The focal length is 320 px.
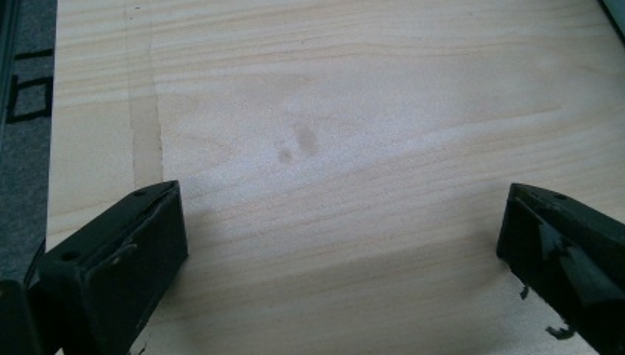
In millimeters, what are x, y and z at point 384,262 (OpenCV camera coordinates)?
(21, 25, 95)

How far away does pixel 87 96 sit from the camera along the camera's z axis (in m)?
0.111

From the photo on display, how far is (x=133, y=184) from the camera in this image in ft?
0.334

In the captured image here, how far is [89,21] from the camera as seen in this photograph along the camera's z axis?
0.120m

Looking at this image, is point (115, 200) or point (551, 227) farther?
point (115, 200)

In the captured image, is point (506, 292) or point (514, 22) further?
point (514, 22)

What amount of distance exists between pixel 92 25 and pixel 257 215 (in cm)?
9.8

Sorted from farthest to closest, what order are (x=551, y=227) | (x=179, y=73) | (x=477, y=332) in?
(x=179, y=73), (x=477, y=332), (x=551, y=227)

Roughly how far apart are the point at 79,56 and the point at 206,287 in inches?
3.80

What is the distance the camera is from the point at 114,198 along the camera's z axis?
0.100 m

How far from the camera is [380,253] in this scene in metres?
0.096

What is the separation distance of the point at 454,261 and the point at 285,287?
51 millimetres

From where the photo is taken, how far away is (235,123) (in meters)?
0.108

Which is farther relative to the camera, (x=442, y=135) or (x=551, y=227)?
(x=442, y=135)

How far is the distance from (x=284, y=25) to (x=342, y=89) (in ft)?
0.114

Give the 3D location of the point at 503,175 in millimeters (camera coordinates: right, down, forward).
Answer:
(62, -1, 103)

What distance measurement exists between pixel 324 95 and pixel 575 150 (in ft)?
0.282

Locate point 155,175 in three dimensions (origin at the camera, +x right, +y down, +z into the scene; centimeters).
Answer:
(-5.1, -0.1, 10.3)

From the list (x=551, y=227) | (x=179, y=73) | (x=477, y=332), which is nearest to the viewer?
(x=551, y=227)

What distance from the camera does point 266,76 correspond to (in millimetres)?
114

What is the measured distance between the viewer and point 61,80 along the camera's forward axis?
11.3 cm

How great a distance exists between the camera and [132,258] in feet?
0.215
